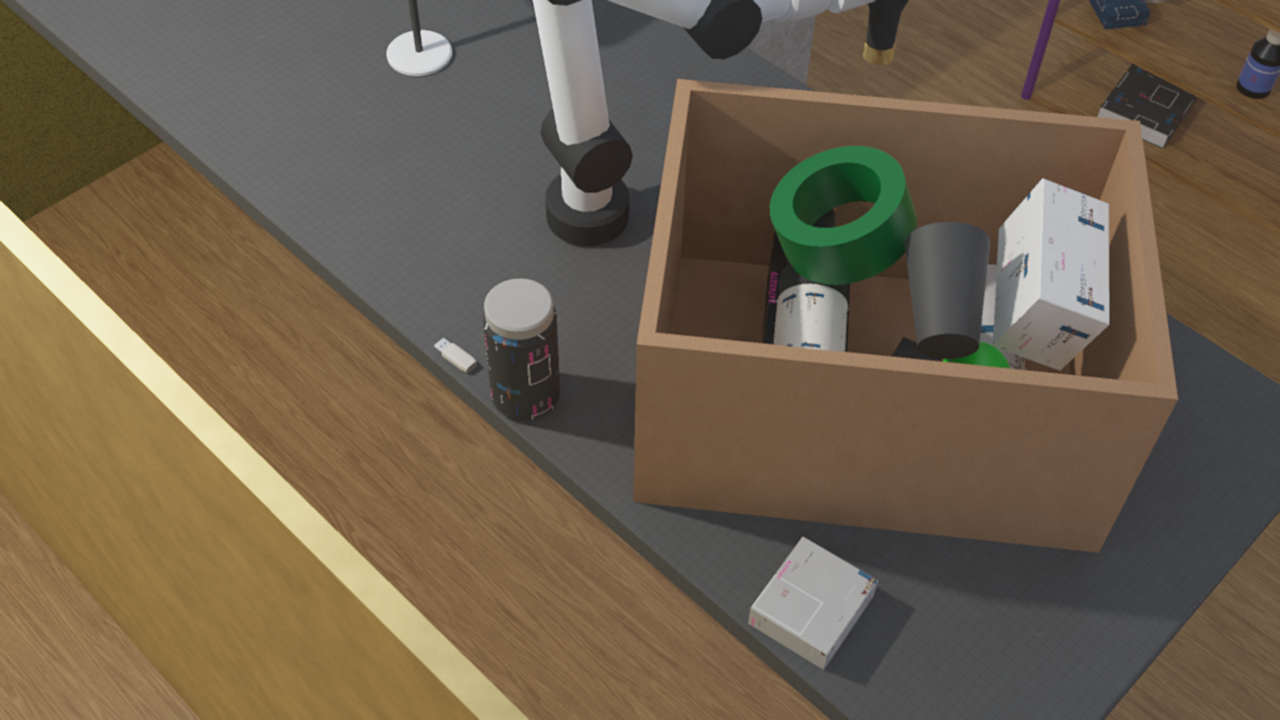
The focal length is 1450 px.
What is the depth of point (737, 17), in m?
1.304
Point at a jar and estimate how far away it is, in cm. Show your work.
Position in the image: (522, 349)
Opposite edges: (486, 351), (557, 347)
Size in pixels = √((557 − 486)² + (351 − 347)²) = 71 px
Actual size ≈ 6.1 cm
Distance = focal length × actual size ÷ size in pixels = 1450 × 6.1 ÷ 71 = 124.6 cm
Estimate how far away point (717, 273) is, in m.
1.425
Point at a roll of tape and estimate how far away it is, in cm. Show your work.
Position in the image: (854, 240)
Opposite edges: (778, 237), (909, 193)
Size in pixels = √((909 − 778)² + (237 − 193)²) = 138 px
Actual size ≈ 11.2 cm
Distance = focal length × actual size ÷ size in pixels = 1450 × 11.2 ÷ 138 = 117.7 cm
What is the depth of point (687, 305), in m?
1.399
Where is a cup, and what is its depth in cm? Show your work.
Position in the image: (948, 287)
Opposite edges: (911, 290), (984, 290)
Size in pixels = 984 − 911 = 73 px
Actual size ≈ 5.7 cm
Distance = focal length × actual size ÷ size in pixels = 1450 × 5.7 ÷ 73 = 113.2 cm
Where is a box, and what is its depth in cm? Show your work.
Position in the image: (812, 602)
Opposite edges: (783, 644), (840, 559)
Size in pixels = √((840 − 783)² + (644 − 559)²) = 102 px
Actual size ≈ 8.6 cm
Distance = focal length × actual size ÷ size in pixels = 1450 × 8.6 ÷ 102 = 122.3 cm
